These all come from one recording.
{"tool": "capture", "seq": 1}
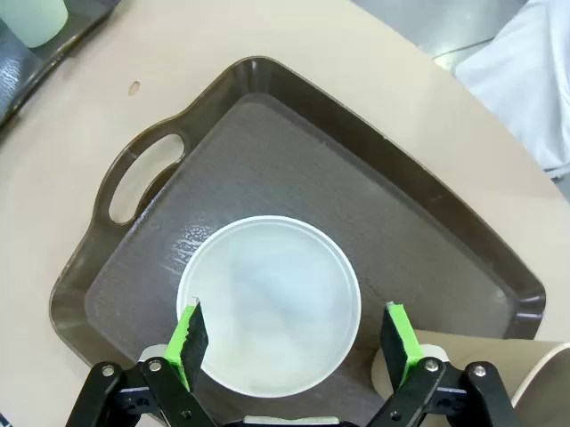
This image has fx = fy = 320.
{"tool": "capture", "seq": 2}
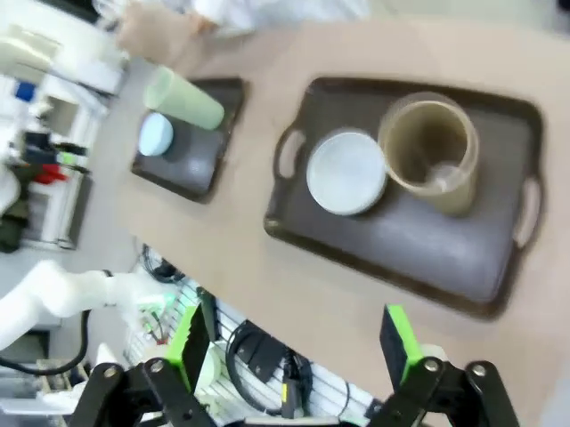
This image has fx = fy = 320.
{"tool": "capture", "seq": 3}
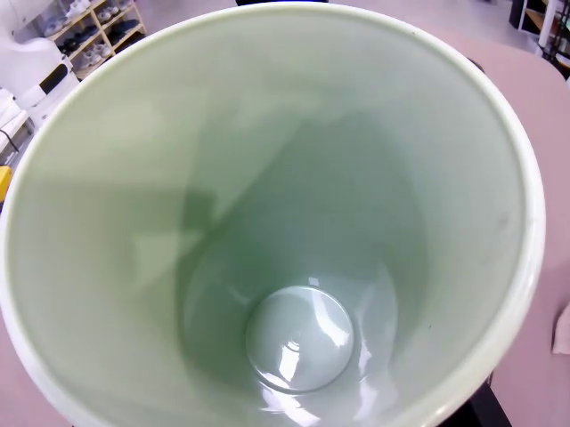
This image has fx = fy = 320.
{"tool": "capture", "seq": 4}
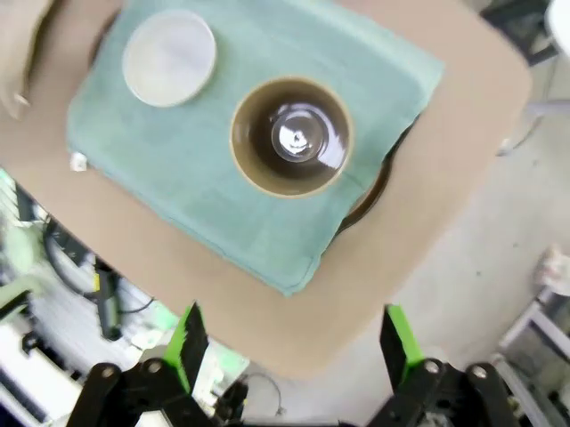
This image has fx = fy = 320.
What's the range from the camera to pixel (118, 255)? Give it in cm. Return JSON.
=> {"answer_cm": 44.2}
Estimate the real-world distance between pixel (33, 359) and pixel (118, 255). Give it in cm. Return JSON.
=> {"answer_cm": 62.1}
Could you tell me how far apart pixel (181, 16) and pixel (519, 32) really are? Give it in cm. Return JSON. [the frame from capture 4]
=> {"answer_cm": 131.7}
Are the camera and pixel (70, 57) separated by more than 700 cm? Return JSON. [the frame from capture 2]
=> {"answer": false}
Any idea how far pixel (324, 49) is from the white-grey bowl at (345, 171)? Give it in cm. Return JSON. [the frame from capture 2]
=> {"answer_cm": 26.7}
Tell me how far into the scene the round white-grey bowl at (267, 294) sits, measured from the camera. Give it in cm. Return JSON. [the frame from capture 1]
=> {"answer_cm": 22.2}
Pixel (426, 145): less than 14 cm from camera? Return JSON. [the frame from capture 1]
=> {"answer": false}
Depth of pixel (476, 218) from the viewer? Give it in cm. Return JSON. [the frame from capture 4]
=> {"answer_cm": 124.5}
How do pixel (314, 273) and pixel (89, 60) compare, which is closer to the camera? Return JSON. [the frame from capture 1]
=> {"answer": "pixel (314, 273)"}
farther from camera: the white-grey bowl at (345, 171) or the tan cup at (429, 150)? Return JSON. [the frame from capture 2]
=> {"answer": "white-grey bowl"}
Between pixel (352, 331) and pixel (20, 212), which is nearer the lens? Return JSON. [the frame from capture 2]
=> {"answer": "pixel (352, 331)"}
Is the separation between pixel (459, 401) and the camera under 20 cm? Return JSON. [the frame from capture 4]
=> {"answer": true}
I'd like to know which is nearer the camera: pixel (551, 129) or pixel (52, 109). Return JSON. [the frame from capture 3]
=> {"answer": "pixel (551, 129)"}
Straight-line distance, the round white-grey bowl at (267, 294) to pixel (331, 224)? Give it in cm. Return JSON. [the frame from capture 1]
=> {"answer_cm": 7.8}
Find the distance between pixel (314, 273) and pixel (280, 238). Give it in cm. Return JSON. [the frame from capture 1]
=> {"answer_cm": 3.4}
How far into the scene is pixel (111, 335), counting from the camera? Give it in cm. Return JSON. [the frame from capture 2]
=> {"answer_cm": 250.1}
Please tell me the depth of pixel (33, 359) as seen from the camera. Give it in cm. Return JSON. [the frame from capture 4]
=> {"answer_cm": 65.0}
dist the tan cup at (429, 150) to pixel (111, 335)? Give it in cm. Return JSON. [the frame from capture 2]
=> {"answer_cm": 300.4}
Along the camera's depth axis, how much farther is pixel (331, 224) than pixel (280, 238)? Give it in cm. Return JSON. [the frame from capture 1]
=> {"answer_cm": 4.9}
